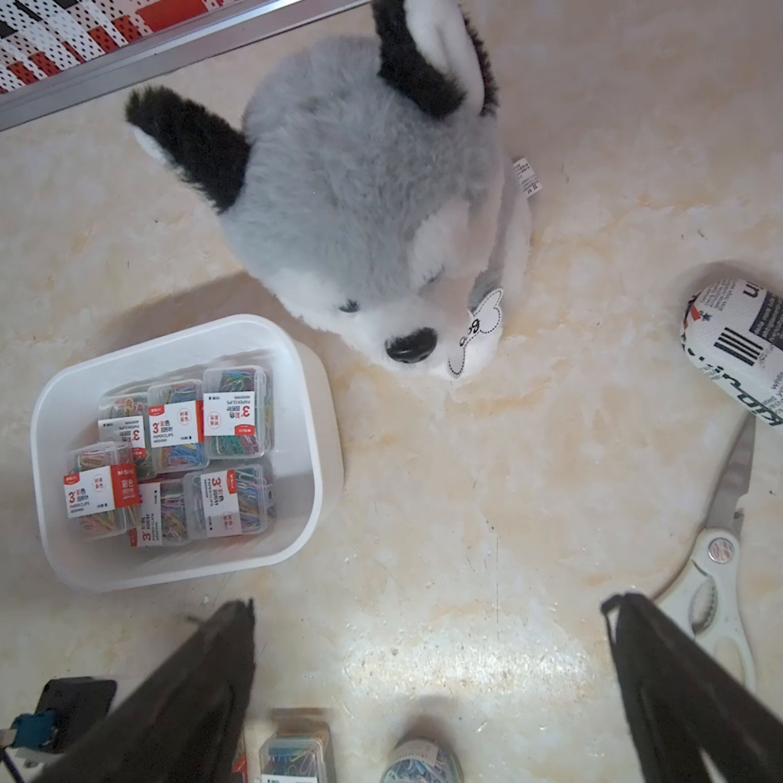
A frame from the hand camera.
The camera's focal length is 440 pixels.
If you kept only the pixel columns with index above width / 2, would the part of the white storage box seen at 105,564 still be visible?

no

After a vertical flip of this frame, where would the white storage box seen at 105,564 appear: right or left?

left

